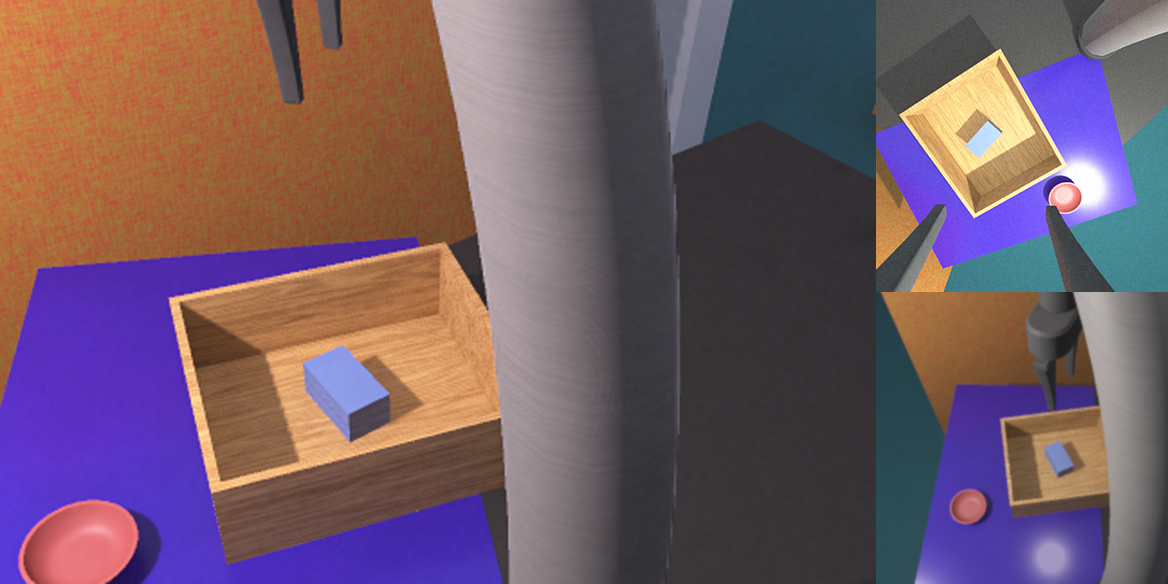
**Question:** Looking at this photo, what's the depth of pixel <1152, 146>?
**Answer:** 124 centimetres

**Question:** What is the depth value of the bin at pixel <963, 119>?
**Answer:** 43 centimetres

**Question:** Depth check: is the bowl at pixel <1066, 197> in front of the block at pixel <983, 139> from the camera's point of view?
**Answer:** No

**Question:** Where along the depth axis is pixel <1102, 200>, counting from the camera?
**Answer:** 50 centimetres

**Question:** Tell me which of pixel <1155, 254> and pixel <909, 52> sits nearer to the lens.
**Answer:** Pixel <909, 52>

